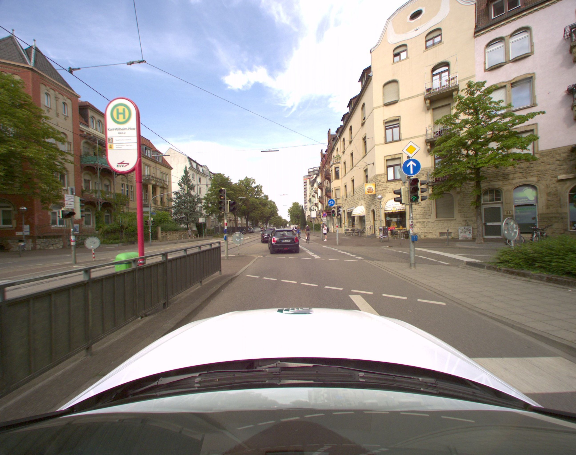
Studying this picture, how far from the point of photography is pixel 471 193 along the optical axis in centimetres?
1318

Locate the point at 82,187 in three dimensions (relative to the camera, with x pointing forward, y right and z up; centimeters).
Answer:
(2485, -2413, 442)

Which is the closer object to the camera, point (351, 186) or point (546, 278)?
point (546, 278)

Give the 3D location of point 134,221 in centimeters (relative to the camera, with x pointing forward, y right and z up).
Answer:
(2750, -2015, 64)

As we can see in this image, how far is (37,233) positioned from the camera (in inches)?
793

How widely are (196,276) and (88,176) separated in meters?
31.0

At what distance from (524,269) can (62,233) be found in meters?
34.3

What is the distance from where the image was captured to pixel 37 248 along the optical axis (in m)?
20.0

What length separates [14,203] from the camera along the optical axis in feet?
63.7

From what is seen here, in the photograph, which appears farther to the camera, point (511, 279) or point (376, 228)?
point (376, 228)

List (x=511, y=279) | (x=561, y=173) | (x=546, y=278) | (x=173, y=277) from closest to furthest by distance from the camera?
1. (x=173, y=277)
2. (x=546, y=278)
3. (x=511, y=279)
4. (x=561, y=173)

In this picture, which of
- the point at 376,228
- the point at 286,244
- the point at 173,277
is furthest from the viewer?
the point at 376,228

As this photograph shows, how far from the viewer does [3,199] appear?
1913cm

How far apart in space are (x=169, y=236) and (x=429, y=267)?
33.0 m

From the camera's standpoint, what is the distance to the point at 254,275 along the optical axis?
22.5 feet

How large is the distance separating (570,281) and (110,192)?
35629 millimetres

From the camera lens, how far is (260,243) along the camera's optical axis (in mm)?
21627

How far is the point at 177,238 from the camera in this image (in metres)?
28.5

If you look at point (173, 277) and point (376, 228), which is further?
point (376, 228)

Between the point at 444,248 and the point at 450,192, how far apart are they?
6.84 metres

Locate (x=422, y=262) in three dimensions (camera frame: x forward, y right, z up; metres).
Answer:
(8.68, 5.24, -1.42)

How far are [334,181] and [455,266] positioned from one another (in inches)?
1109

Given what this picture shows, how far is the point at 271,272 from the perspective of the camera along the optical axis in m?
7.33
